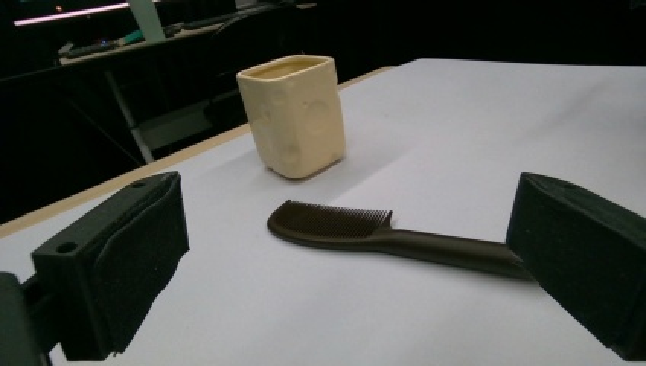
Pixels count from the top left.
1. Trimming the picture from its left side, which would disappear sooner: the handle seen at (466, 253) or the cup seen at (288, 86)?
The cup.
2. If a level laser beam moves upward across the image from its bottom, which of the cup seen at (288, 86) or the handle seen at (466, 253) does it cross first?
The handle.
3. From the camera's angle, does the handle seen at (466, 253) head right if it's pushed away from the cup seen at (288, 86)?
Yes.
